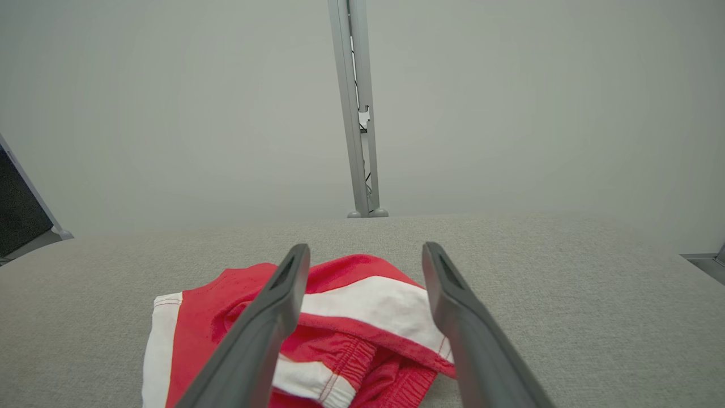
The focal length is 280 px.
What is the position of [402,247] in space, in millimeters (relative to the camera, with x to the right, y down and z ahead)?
(56, 31, 357)

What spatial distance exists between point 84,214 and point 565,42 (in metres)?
1.37

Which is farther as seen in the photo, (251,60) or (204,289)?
(251,60)

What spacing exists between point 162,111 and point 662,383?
3.117 ft

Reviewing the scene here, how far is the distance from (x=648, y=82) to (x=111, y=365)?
1.00 metres

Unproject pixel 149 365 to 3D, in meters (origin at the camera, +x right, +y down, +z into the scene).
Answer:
(-0.170, 0.115, 0.222)

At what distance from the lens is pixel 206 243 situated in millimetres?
428

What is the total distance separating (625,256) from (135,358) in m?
0.52

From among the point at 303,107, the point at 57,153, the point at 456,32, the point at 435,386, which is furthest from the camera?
the point at 57,153

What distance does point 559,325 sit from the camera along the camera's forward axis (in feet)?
0.76

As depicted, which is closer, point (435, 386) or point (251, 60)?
point (435, 386)

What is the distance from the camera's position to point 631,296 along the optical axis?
255 millimetres

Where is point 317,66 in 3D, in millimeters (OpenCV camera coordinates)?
(-91, -346, 616)

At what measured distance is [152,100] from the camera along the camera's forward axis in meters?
0.68

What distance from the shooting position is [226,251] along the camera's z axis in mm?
394

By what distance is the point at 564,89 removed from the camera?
59.4 cm

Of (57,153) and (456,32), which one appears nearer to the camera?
(456,32)

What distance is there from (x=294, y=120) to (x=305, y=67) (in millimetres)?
117

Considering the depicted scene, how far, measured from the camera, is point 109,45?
0.62m

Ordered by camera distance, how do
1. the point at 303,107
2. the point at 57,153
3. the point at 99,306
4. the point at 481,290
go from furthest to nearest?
the point at 57,153 > the point at 303,107 > the point at 99,306 > the point at 481,290

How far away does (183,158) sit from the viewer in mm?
745

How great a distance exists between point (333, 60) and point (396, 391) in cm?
64.0

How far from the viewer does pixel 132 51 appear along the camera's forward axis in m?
0.63
